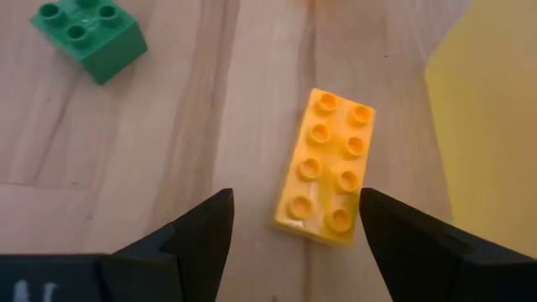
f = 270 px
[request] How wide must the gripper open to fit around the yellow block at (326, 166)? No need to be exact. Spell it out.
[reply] Thirty millimetres
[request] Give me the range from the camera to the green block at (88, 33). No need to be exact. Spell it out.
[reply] One hundred eleven millimetres
